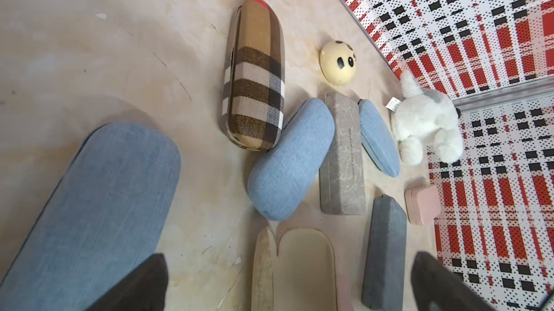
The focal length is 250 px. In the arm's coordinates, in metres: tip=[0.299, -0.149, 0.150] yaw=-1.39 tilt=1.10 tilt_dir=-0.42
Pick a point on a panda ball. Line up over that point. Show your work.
Panda ball: at (338, 59)
Going straight down, the gripper lands at: (146, 246)
Offset right in the picture ≈ 0.220 m
Offset up in the picture ≈ 0.234 m
Picture right, in the arm's axes = (cos(yaw), sin(yaw)) = (cos(-1.39), sin(-1.39)) = (0.180, -0.984)
Picture up, in the arm's axes = (-sin(yaw), cos(yaw)) = (0.984, 0.180)
Move = offset right × picture right + offset up × picture up = 0.220 × (0.180, -0.984) + 0.234 × (0.984, 0.180) = (0.270, -0.174) m
Goal = tip + move = (0.299, -0.149) + (0.270, -0.174) = (0.569, -0.323) m
Length of the move = √(0.270² + (-0.174)²) = 0.321 m
Lined up to begin with (within 0.02 m)? 0.321 ≥ 0.02, so no
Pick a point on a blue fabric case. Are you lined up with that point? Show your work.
Blue fabric case: at (378, 142)
Going straight down, the gripper lands at: (146, 246)
Offset right in the picture ≈ 0.335 m
Offset up in the picture ≈ 0.135 m
Picture right, in the arm's axes = (cos(yaw), sin(yaw)) = (cos(-1.39), sin(-1.39)) = (0.180, -0.984)
Picture up, in the arm's axes = (-sin(yaw), cos(yaw)) = (0.984, 0.180)
Move = offset right × picture right + offset up × picture up = 0.335 × (0.180, -0.984) + 0.135 × (0.984, 0.180) = (0.193, -0.305) m
Goal = tip + move = (0.299, -0.149) + (0.193, -0.305) = (0.492, -0.454) m
Length of the move = √(0.193² + (-0.305)²) = 0.361 m
Lined up (within 0.02 m)? 0.361 ≥ 0.02, so no
